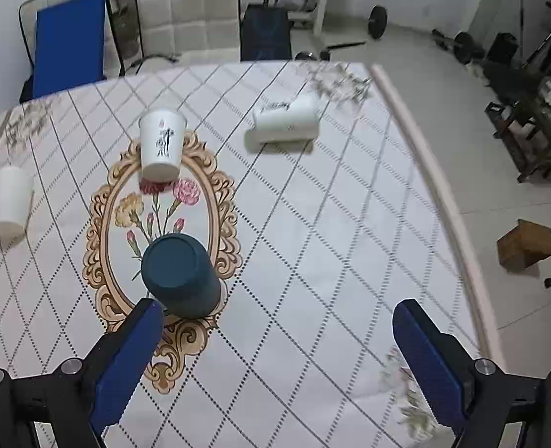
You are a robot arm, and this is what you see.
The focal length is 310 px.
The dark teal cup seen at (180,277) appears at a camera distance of 25 cm.
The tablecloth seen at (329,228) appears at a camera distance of 40 cm.
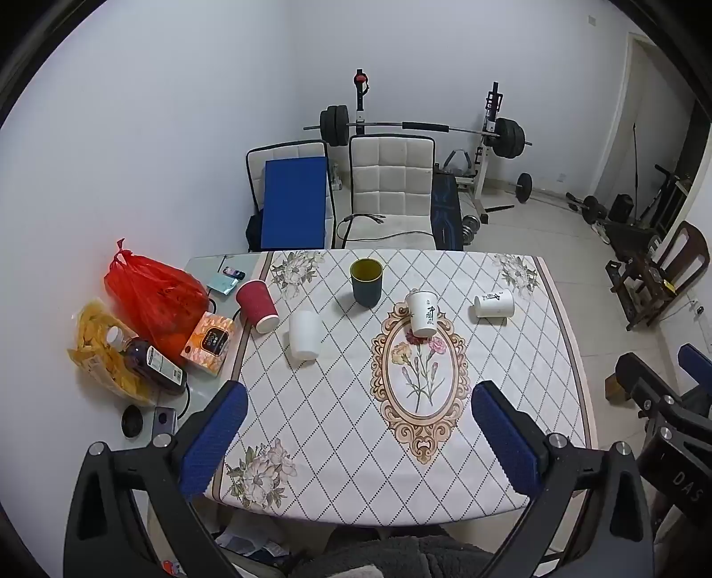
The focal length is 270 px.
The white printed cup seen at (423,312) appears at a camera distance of 57 cm.
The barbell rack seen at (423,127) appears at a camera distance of 159 cm.
